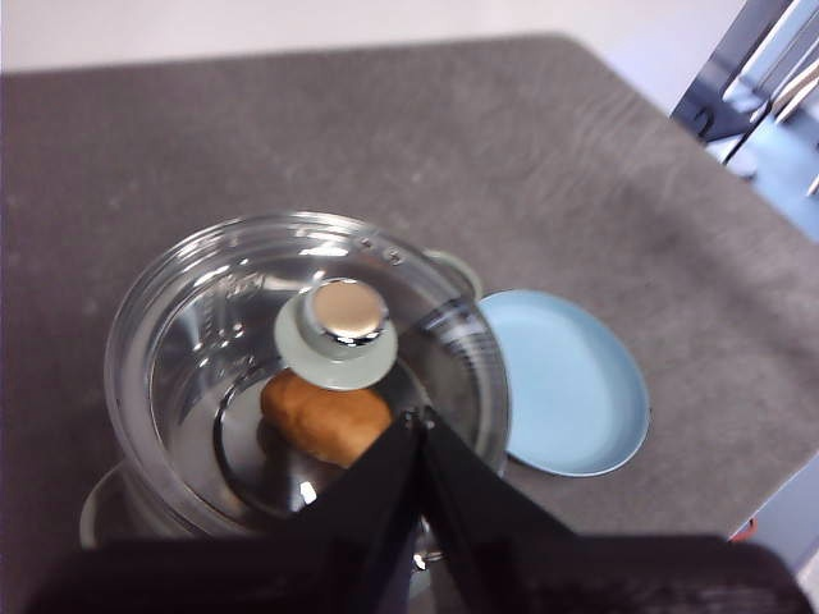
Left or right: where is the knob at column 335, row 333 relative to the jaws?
left
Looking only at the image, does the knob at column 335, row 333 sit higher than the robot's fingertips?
yes
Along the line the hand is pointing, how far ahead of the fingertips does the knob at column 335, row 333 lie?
0.172 meters
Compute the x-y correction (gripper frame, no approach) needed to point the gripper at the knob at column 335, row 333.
left: 0.045 meters and down: 0.050 meters
